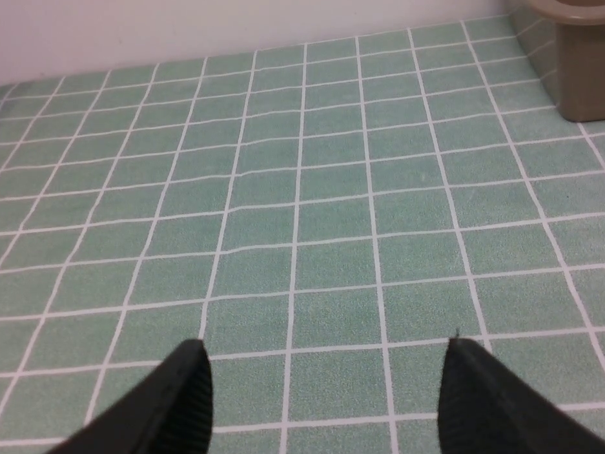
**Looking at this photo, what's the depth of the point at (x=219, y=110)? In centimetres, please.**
approx. 49.4 centimetres

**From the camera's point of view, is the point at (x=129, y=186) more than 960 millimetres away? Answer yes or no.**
no

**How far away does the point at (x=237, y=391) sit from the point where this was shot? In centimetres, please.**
approx. 28.5 centimetres

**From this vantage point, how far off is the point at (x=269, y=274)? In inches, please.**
approx. 13.4 inches

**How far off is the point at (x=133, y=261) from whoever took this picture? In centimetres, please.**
approx. 36.7 centimetres

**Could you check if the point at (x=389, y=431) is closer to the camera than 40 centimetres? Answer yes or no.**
yes

